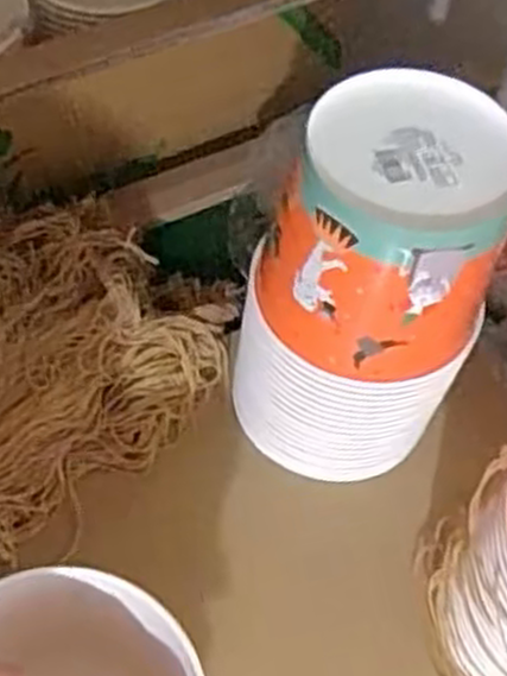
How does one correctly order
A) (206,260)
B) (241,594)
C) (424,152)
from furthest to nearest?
(206,260)
(241,594)
(424,152)

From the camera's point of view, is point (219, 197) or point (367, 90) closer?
point (367, 90)

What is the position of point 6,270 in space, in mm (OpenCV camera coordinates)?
(-205, -56, 751)

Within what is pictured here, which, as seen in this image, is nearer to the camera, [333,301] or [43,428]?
[333,301]

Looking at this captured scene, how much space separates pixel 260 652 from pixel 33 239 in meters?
0.381

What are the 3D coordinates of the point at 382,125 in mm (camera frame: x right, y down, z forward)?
(76, -126, 567)

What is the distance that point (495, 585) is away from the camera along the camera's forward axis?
1.907 feet

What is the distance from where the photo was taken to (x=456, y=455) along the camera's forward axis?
2.672ft

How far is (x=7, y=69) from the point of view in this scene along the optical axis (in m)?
0.771

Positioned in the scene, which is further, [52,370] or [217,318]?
[217,318]

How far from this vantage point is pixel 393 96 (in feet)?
1.883

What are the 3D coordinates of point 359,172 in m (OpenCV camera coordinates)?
(0.061, -0.096, 0.551)

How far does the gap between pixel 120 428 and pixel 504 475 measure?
286 mm

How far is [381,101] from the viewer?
0.572m

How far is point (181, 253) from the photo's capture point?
2.808 ft

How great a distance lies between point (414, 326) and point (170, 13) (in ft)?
1.385

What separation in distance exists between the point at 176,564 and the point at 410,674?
0.184m

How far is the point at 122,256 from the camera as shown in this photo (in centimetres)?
75.3

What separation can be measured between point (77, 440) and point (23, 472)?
48 mm

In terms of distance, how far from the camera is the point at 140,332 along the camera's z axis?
728 mm

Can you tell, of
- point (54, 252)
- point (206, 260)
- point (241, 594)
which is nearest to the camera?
point (241, 594)

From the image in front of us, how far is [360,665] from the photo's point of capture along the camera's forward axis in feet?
2.099
